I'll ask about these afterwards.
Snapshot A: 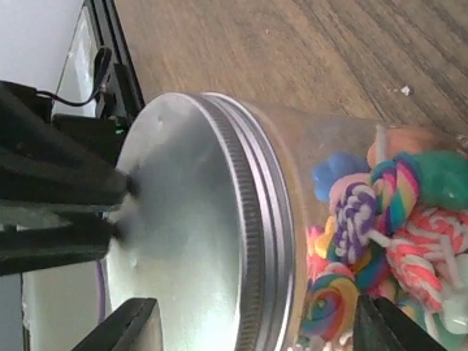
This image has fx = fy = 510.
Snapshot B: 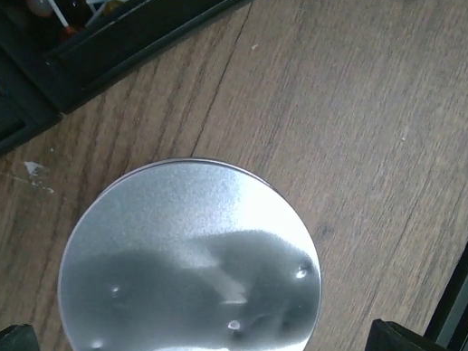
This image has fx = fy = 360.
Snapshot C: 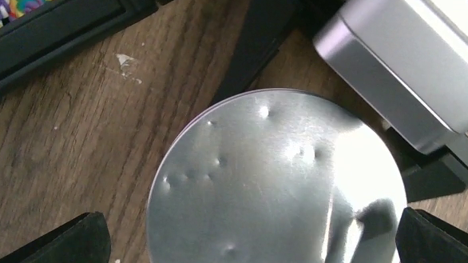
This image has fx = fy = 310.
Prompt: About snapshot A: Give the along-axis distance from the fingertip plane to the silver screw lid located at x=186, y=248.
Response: 1 inch

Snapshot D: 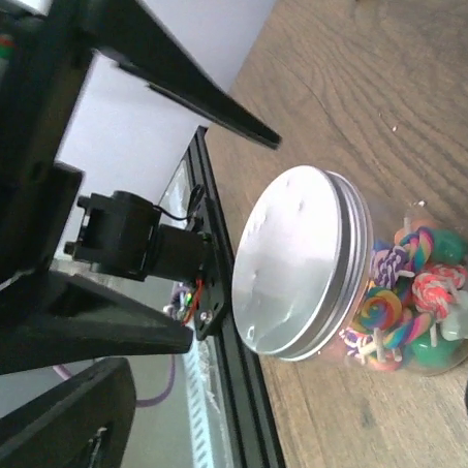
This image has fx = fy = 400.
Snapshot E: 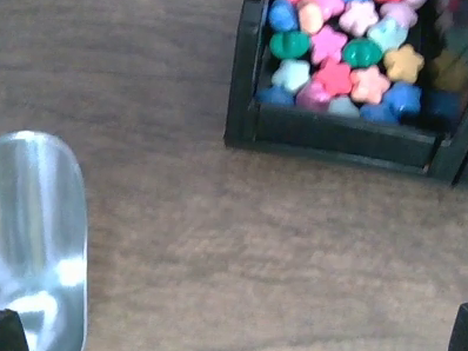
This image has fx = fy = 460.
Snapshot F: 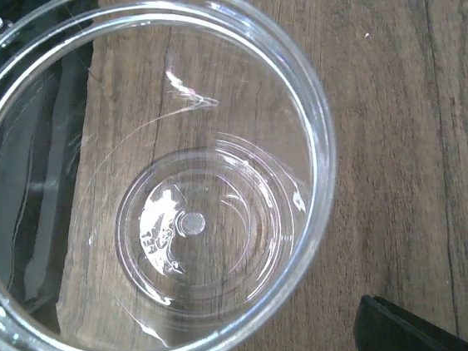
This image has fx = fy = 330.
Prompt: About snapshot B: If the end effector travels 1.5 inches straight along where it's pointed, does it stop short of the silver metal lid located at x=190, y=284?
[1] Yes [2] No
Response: [2]

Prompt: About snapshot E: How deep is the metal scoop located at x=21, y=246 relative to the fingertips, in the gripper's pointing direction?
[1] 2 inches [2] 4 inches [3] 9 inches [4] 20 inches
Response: [2]

